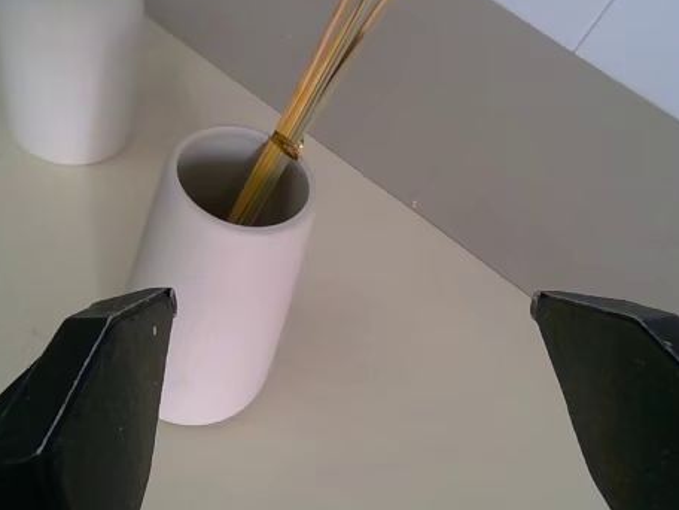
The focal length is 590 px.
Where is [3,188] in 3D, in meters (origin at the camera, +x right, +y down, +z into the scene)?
(-0.198, -0.039, 0.335)

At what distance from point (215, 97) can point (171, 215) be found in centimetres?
27.5

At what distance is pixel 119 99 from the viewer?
341 mm

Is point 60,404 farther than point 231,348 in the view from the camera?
No

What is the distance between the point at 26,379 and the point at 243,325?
17.1 cm

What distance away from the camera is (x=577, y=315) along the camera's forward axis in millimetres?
92

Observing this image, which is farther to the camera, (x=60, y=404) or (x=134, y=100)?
(x=134, y=100)

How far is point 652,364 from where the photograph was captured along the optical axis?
75 mm

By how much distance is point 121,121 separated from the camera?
1.171 ft

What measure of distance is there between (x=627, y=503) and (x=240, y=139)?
0.19 meters

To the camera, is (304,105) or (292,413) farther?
(292,413)

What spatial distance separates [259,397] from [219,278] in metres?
0.12

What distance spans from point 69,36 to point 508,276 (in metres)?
0.34

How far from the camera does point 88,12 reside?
0.29 m

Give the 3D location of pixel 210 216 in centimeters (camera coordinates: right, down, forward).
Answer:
(-4.4, -1.3, 19.8)

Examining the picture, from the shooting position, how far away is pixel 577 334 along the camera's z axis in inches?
3.62

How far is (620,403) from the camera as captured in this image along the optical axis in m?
0.08

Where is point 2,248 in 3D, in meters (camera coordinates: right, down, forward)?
(-0.185, -0.004, 0.312)

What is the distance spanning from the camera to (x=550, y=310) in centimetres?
10.1

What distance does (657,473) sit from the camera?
0.07 meters

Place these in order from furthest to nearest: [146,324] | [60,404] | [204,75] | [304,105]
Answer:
[204,75] > [304,105] > [146,324] > [60,404]

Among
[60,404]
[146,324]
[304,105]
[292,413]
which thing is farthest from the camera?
[292,413]

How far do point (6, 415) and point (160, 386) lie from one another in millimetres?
37
